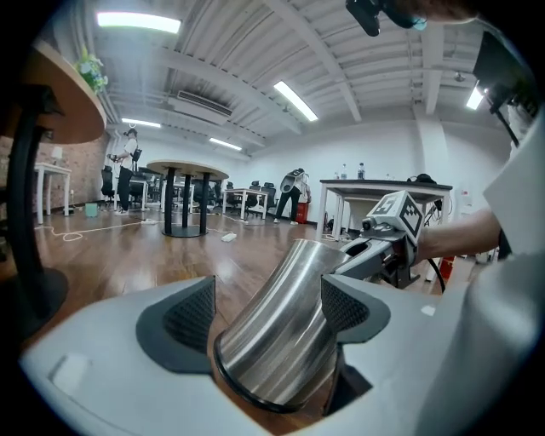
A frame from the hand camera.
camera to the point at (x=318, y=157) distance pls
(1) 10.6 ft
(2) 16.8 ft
(1)
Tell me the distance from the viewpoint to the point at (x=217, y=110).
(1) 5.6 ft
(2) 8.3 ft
(2)
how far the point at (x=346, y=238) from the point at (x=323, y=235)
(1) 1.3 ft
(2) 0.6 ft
(1)
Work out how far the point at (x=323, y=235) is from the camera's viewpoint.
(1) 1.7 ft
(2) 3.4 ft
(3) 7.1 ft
(3)
